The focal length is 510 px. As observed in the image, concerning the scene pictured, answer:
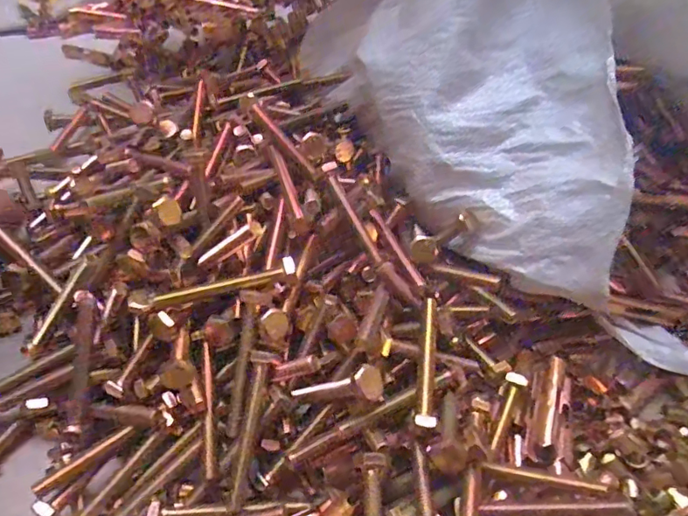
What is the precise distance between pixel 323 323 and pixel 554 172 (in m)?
0.132

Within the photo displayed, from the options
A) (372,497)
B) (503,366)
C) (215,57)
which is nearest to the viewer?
(372,497)

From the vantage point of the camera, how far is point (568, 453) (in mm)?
224

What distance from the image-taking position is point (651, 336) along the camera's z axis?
10.31 inches

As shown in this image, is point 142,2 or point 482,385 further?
point 142,2

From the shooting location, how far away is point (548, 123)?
257mm

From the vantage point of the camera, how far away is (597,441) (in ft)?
0.786

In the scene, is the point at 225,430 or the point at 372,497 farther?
the point at 225,430

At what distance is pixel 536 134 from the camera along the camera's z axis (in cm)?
26.0

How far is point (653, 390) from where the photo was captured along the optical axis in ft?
0.841

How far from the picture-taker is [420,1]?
278 mm

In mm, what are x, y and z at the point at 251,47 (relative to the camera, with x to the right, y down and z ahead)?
(-84, -190, 465)

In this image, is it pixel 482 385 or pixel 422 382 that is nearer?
pixel 422 382

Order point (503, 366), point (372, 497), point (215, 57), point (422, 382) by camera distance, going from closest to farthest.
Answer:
point (372, 497) < point (422, 382) < point (503, 366) < point (215, 57)

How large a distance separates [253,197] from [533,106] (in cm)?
15.0

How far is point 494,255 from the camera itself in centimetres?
26.6

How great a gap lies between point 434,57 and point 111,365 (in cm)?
21.8

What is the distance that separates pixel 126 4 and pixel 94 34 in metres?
0.048

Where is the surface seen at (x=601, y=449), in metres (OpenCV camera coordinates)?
(0.118, 0.088, 0.239)

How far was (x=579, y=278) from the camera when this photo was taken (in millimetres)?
246

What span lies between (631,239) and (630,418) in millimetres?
92

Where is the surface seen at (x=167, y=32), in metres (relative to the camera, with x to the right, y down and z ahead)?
(-0.168, -0.214, 0.487)
